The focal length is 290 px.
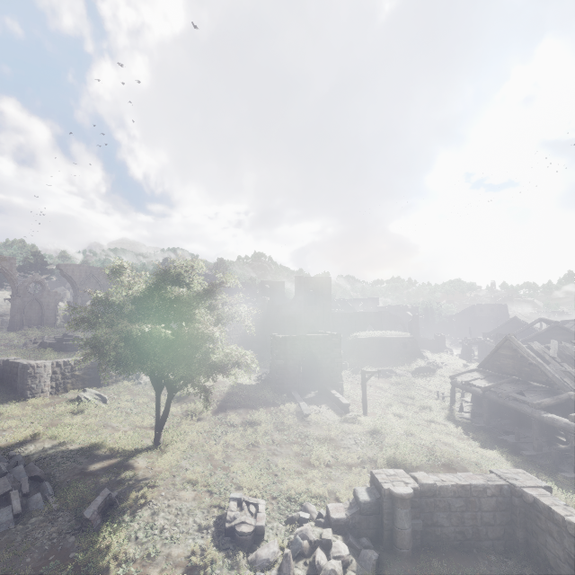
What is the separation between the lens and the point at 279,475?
13.2 meters

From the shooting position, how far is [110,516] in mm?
9500

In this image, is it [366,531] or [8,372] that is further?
[8,372]

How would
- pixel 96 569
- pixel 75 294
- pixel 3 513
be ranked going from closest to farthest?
pixel 96 569
pixel 3 513
pixel 75 294

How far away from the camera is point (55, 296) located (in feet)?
139

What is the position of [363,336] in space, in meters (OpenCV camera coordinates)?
(10.54, 6.80, 39.91)

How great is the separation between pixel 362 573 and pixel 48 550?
30.8 feet

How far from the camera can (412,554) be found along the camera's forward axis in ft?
31.5

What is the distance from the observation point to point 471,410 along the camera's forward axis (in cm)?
2250

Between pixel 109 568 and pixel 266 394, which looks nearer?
pixel 109 568

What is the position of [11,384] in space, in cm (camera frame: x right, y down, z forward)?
(-1964, 693, 2044)

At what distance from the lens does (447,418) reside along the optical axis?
22.6 m

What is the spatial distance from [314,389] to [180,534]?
19.6 m

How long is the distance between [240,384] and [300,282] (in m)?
25.4

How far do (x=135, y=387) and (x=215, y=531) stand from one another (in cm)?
1697

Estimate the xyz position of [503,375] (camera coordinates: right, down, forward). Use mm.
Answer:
(16617, 6806, 22109)

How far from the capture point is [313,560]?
8734 millimetres

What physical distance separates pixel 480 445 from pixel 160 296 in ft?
68.4

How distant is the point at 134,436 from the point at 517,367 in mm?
25583

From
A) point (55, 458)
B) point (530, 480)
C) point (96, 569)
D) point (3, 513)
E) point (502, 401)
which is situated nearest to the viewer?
point (96, 569)

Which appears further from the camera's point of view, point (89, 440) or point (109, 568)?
point (89, 440)

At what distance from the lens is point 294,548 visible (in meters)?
9.00

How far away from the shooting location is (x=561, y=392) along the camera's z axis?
17.5 meters
